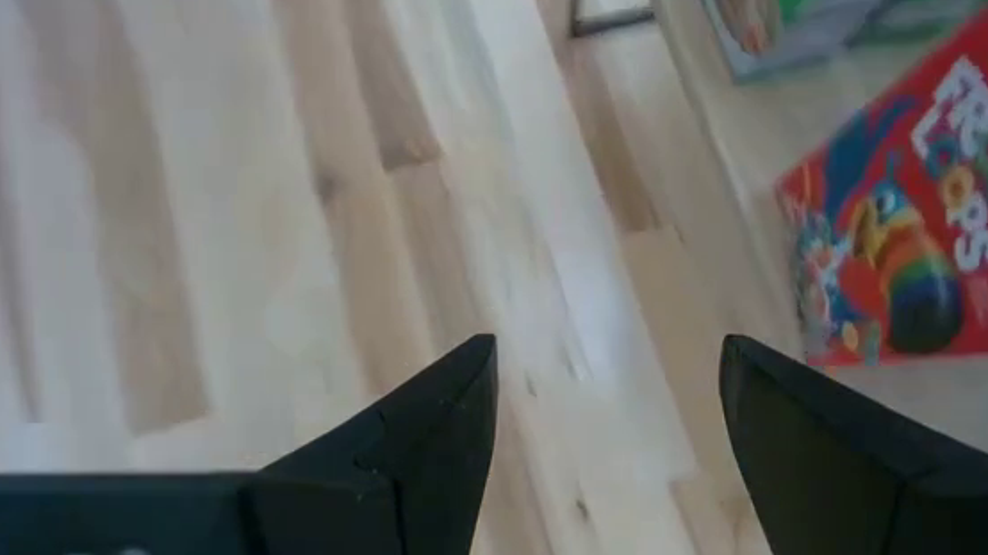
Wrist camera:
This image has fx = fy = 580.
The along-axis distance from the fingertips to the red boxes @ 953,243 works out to 3.5 centimeters.
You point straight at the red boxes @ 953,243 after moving 8.5 centimeters right and 1.2 centimeters up.
